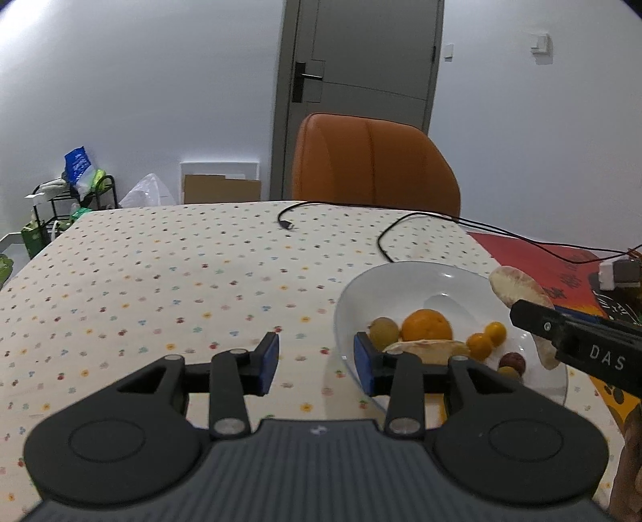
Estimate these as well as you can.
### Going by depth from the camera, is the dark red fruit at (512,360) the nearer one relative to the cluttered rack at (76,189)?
yes

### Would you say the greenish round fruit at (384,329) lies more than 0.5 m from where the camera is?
no

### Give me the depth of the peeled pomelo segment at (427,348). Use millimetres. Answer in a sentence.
Relative to the camera, the peeled pomelo segment at (427,348) sits at a depth of 190 mm.

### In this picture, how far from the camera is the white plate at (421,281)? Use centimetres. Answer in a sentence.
From the lens, the white plate at (421,281) is about 28.1 cm away.

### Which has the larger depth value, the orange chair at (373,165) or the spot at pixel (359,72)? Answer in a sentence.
Looking at the orange chair at (373,165) and the spot at pixel (359,72), the one further back is the spot at pixel (359,72).

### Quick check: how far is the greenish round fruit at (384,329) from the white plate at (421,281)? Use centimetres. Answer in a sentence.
A straight line from the greenish round fruit at (384,329) to the white plate at (421,281) would be 8.7 cm long.

